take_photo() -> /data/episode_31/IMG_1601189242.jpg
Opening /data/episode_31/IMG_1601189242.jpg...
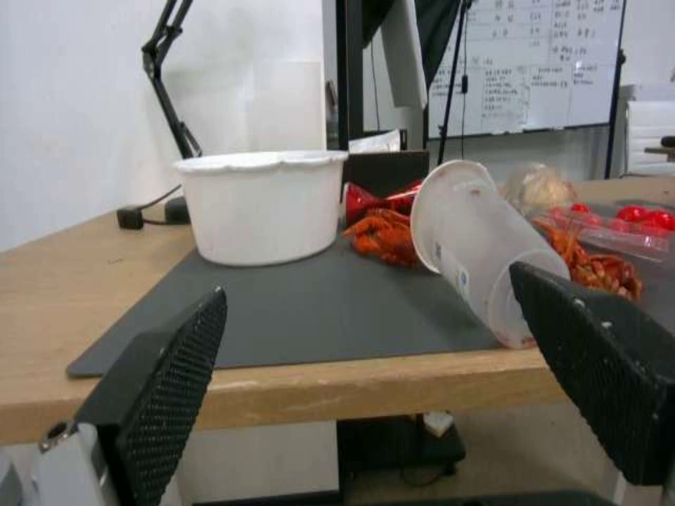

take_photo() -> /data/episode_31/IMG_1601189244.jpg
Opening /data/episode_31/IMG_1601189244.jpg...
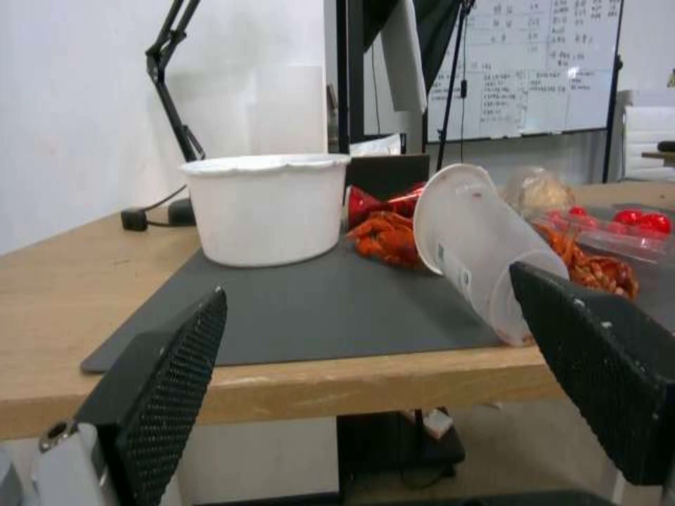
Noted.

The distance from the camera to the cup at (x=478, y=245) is 0.255 metres.
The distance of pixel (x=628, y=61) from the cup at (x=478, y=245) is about 3.237 metres.
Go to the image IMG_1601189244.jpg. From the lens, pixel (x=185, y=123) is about 0.818 metres away.
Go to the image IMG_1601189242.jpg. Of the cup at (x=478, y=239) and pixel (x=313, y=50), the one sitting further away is pixel (x=313, y=50).
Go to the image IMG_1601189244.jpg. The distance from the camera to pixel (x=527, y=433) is 1.319 metres.
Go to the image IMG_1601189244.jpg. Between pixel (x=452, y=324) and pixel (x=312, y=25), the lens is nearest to pixel (x=452, y=324).
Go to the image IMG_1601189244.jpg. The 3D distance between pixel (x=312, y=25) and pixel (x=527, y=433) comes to 1.329 metres.
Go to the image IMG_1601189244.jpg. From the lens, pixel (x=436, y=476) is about 1.162 metres away.
